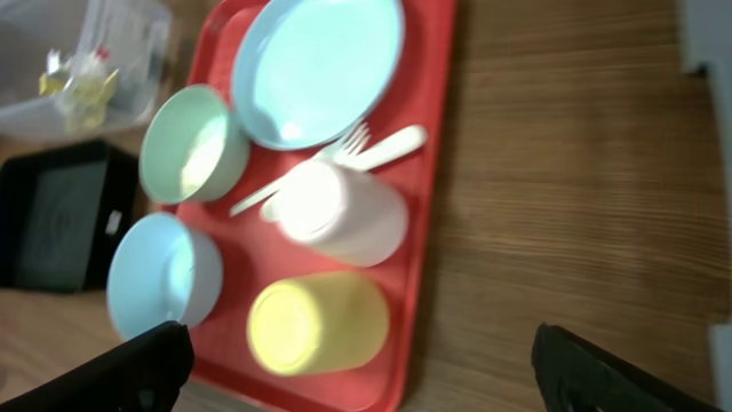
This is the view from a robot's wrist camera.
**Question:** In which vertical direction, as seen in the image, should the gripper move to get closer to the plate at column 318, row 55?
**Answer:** up

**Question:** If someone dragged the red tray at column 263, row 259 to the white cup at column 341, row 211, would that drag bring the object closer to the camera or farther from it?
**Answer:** closer

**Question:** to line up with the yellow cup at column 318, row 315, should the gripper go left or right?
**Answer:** left

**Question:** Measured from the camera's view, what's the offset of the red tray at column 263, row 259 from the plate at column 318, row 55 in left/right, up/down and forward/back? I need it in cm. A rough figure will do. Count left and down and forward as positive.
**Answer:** (5, 20, -2)

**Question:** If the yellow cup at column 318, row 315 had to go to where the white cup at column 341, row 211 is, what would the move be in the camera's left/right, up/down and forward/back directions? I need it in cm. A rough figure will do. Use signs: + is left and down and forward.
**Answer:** (-1, -6, 1)

